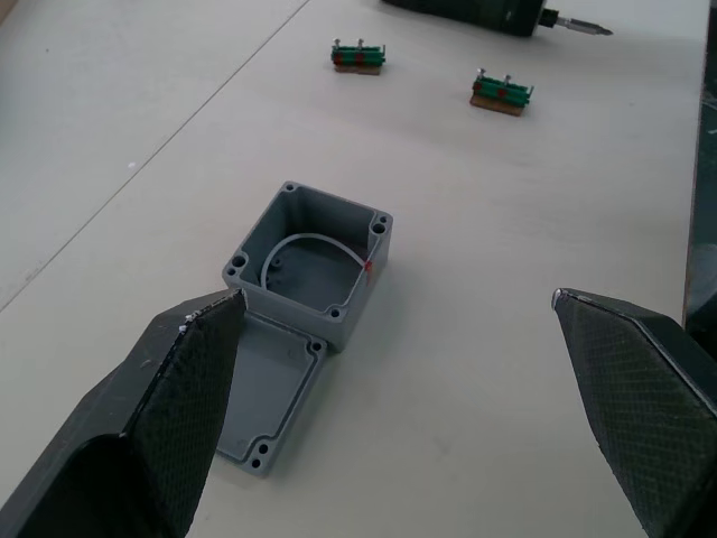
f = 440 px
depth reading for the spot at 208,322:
0.079 meters
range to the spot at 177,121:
0.373 meters
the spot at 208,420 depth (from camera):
0.078 meters
